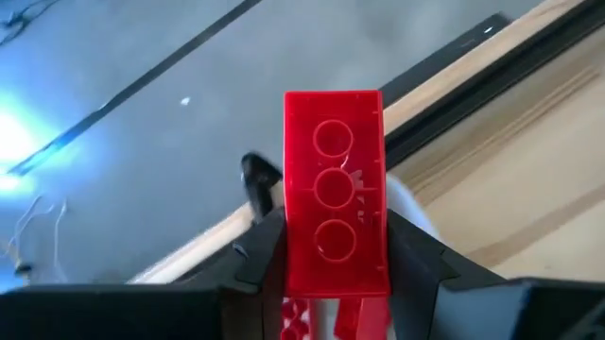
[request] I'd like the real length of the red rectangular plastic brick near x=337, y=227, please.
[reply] 6.5cm
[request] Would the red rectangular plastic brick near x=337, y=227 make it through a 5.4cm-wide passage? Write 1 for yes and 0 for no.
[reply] 1
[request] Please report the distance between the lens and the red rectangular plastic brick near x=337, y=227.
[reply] 9.4cm
